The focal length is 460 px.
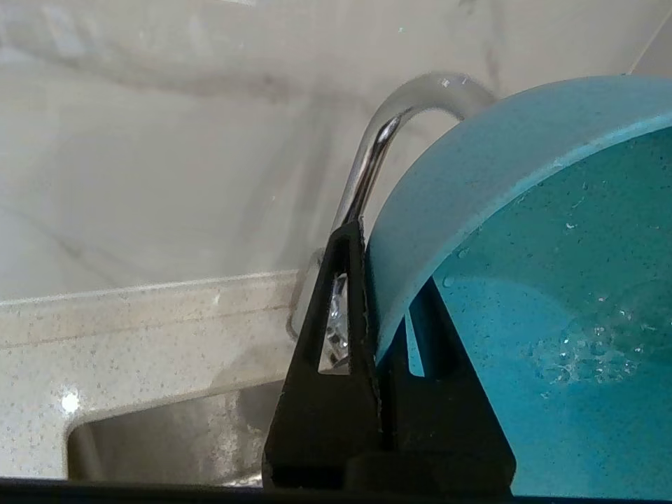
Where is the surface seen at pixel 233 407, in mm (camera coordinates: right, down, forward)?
(-108, 162, 473)

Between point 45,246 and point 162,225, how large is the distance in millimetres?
104

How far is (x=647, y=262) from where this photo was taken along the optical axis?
14.2 centimetres

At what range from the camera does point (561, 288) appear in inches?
6.04

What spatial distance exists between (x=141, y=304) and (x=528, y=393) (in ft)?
1.393

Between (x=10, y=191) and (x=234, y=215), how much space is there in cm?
19.5

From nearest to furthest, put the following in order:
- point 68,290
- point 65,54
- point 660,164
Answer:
point 660,164 → point 65,54 → point 68,290

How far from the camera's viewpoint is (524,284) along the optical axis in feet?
0.506

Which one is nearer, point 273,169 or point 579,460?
point 579,460

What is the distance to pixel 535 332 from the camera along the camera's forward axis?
0.157m

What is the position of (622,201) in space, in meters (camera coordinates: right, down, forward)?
(0.083, -0.015, 0.136)

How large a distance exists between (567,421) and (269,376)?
37.4 centimetres

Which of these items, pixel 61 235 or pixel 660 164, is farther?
pixel 61 235

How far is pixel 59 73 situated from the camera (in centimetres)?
32.4

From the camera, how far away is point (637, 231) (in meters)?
0.139

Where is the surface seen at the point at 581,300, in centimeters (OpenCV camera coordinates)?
(8.1, 1.6, 15.3)

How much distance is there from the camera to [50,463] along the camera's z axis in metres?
0.362

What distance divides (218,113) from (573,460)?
0.359m

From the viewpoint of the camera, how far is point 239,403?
0.475 m

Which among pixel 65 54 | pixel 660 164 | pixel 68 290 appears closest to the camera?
pixel 660 164

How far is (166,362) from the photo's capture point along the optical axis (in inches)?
18.16

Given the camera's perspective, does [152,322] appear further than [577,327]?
Yes

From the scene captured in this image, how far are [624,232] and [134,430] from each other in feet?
1.402
